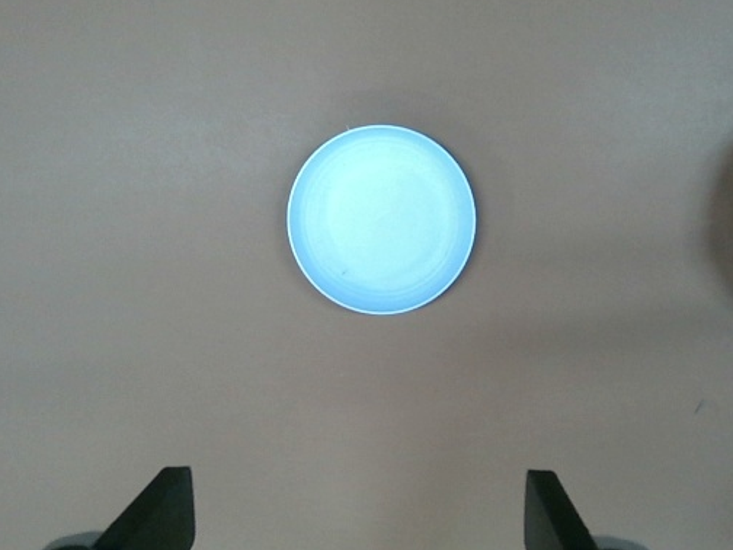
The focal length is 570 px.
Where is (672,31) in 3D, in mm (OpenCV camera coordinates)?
(313, -249, 564)

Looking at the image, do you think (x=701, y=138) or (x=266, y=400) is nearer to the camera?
(x=701, y=138)

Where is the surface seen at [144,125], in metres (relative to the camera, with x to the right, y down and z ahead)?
(-0.240, -0.161, 0.625)

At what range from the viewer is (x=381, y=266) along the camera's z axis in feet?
2.035

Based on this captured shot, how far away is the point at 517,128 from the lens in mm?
592

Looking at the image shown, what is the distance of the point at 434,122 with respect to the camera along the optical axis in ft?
1.963

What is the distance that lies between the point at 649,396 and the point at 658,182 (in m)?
0.242

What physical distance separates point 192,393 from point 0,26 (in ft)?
1.462

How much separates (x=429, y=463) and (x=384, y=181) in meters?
0.334

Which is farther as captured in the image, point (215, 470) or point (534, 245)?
point (215, 470)

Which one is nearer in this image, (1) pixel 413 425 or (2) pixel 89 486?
(1) pixel 413 425

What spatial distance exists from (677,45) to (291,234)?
0.445 meters

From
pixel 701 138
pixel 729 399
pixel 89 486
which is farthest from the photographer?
pixel 89 486

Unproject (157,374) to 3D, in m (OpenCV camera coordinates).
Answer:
(-0.245, 0.118, 0.672)

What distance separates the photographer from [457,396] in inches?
25.40

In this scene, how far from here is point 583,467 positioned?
0.647m

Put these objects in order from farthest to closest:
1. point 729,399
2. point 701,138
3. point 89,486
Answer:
point 89,486 > point 729,399 > point 701,138

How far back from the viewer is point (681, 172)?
1.917 feet

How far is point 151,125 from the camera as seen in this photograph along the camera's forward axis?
0.624 metres

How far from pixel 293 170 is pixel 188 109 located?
12.9cm

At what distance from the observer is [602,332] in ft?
2.032

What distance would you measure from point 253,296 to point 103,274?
174 millimetres

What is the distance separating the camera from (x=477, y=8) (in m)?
0.577
